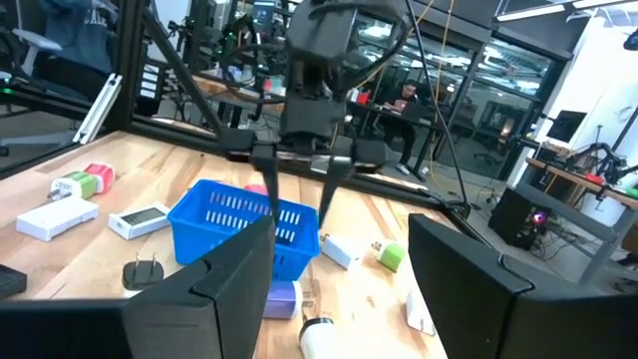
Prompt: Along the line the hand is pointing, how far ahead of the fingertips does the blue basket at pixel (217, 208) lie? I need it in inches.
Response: approx. 11.0 in

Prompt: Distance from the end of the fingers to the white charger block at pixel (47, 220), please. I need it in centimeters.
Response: approx. 34.4 cm

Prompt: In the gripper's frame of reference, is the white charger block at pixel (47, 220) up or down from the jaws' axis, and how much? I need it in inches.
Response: down 3.8 in

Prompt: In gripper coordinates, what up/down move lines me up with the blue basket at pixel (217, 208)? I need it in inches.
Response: down 5.1 in

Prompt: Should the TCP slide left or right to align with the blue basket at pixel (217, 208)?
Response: left

